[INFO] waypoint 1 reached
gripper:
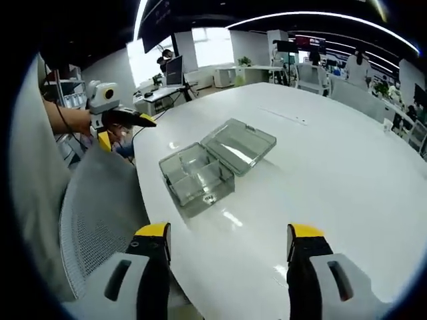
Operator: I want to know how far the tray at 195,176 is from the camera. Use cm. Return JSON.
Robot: {"result_cm": 27}
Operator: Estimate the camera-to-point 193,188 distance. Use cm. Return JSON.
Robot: {"result_cm": 29}
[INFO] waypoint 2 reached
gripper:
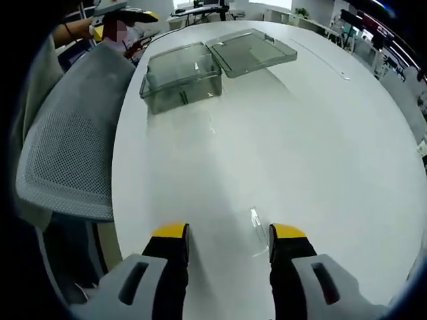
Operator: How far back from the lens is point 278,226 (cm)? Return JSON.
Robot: {"result_cm": 9}
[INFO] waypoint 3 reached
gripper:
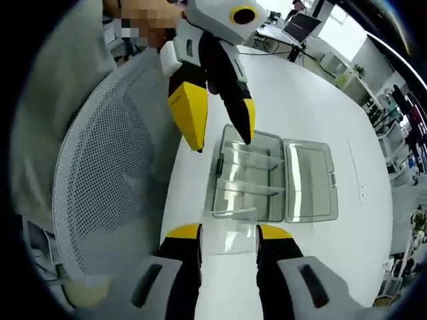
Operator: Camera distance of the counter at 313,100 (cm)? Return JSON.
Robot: {"result_cm": 45}
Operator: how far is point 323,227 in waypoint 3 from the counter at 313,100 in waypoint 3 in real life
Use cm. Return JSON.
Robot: {"result_cm": 47}
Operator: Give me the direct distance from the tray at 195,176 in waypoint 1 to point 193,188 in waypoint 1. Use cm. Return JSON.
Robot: {"result_cm": 3}
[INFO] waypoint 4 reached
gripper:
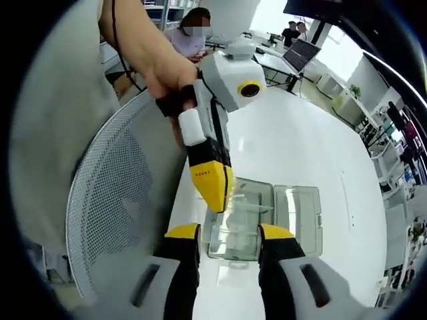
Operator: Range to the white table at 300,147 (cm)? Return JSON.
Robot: {"result_cm": 45}
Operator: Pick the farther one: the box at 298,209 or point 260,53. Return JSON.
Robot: {"result": "point 260,53"}
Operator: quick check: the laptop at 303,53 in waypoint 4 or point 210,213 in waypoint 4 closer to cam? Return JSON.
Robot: {"result": "point 210,213 in waypoint 4"}
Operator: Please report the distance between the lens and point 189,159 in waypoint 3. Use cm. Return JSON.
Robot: {"result_cm": 27}
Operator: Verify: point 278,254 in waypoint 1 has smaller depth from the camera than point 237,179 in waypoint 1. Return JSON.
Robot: {"result": true}
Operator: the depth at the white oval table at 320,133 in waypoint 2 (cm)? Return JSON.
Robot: {"result_cm": 17}
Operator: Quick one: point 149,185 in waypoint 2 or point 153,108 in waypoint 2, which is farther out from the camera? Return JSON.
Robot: {"result": "point 153,108 in waypoint 2"}
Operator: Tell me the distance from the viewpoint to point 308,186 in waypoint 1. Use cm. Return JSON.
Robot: {"result_cm": 26}
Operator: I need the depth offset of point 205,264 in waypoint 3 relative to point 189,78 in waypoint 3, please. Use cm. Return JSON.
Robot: {"result_cm": 11}
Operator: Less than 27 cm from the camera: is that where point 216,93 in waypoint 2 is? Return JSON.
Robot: {"result": true}
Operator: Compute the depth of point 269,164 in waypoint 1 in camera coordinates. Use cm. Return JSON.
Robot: {"result_cm": 34}
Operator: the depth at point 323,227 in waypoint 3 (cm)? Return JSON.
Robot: {"result_cm": 25}
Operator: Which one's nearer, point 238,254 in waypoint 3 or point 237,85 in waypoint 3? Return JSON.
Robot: {"result": "point 237,85 in waypoint 3"}
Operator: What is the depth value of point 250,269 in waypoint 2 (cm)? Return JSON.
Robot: {"result_cm": 11}
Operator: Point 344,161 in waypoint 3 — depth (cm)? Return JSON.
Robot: {"result_cm": 35}
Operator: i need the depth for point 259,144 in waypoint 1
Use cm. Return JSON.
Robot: {"result_cm": 30}
